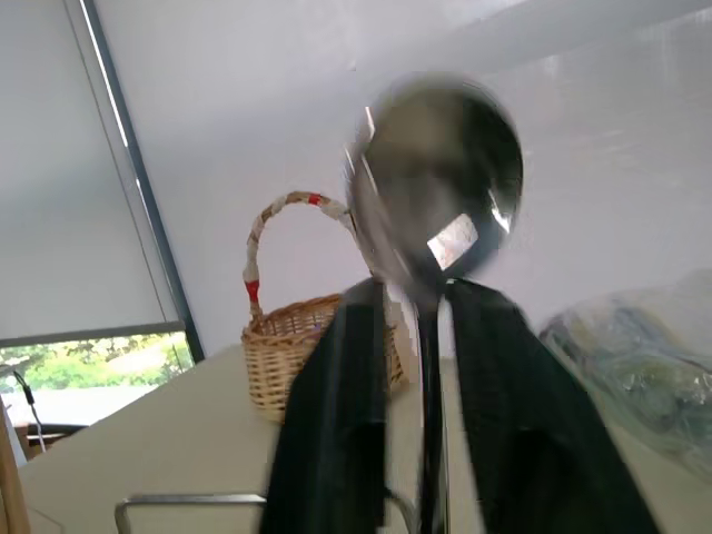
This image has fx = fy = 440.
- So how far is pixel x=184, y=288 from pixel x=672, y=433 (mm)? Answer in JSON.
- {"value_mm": 1058}
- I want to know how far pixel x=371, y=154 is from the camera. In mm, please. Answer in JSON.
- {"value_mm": 106}
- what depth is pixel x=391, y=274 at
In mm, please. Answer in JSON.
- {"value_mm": 108}
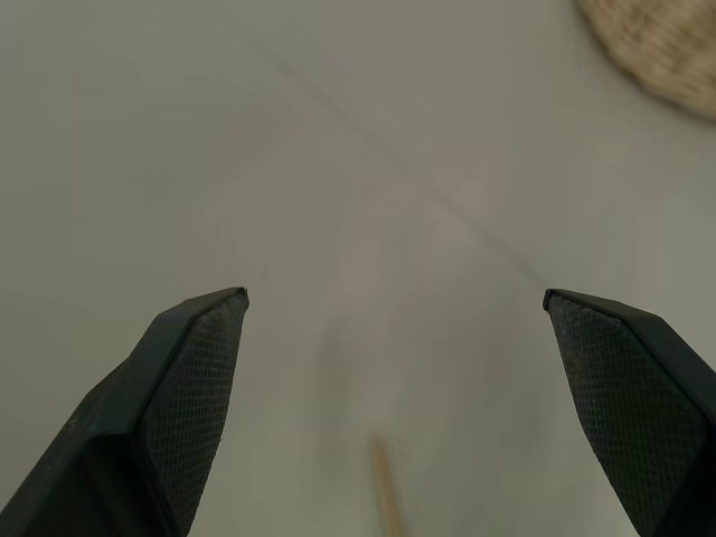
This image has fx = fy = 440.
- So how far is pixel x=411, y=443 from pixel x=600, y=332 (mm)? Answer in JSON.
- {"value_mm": 122}
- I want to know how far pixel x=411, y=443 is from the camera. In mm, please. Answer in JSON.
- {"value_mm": 184}
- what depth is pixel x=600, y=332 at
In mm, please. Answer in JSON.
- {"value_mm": 80}
